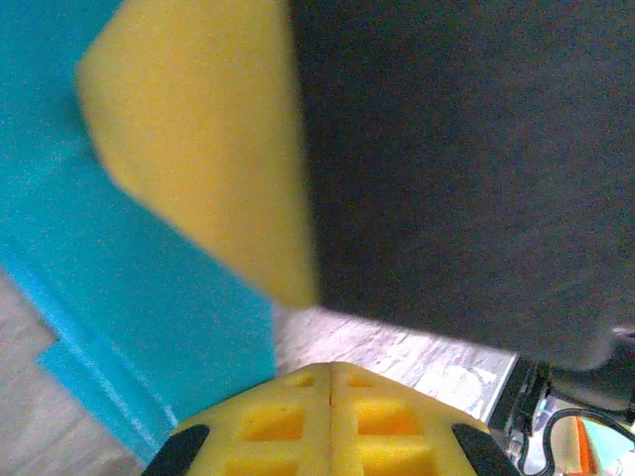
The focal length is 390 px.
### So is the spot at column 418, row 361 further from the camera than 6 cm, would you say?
yes

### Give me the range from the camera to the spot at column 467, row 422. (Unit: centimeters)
Maybe 6 cm.

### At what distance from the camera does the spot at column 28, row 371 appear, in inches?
Around 2 in.

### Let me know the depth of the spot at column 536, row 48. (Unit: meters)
0.03 m or so.

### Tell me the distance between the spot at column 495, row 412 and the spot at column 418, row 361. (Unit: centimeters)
Somewhere around 15 cm.

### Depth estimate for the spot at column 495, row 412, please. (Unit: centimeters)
The camera is 26 cm from the spot at column 495, row 412.

